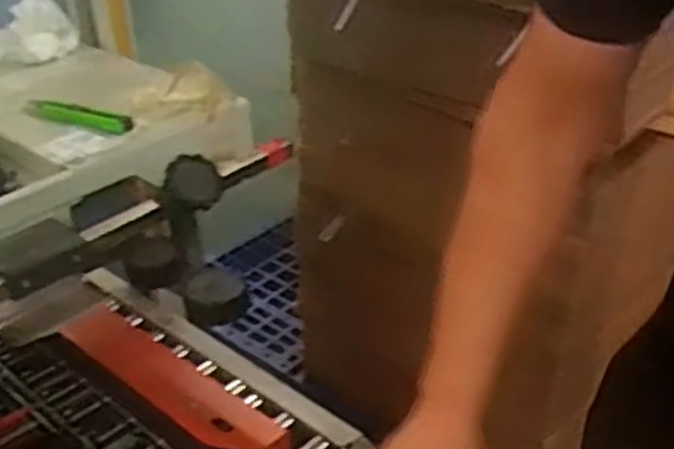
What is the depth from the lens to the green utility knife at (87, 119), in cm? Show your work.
Opposite edges: (28, 105), (132, 128)
Actual size parallel to the image plane: about 13.8 cm
Size in the image = sqrt((132 - 28)^2 + (128 - 105)^2) = 107 px
Focal length: about 860 px
Depth = focal length * actual size / size in the image = 860 * 13.8 / 107 = 110.9 cm
